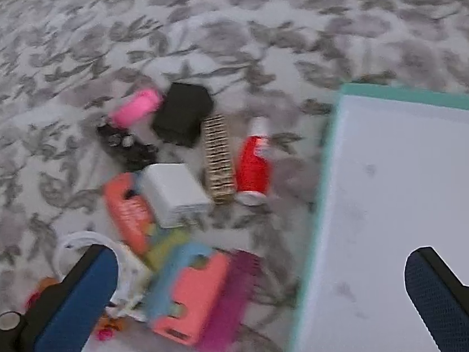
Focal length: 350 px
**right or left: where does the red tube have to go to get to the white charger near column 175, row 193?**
left

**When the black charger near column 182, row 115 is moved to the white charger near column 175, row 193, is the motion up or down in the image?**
down

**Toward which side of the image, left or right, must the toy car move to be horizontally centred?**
right

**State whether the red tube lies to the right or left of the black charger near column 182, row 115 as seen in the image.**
right

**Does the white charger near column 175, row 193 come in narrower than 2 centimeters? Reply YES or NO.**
NO

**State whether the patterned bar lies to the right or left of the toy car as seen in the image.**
right

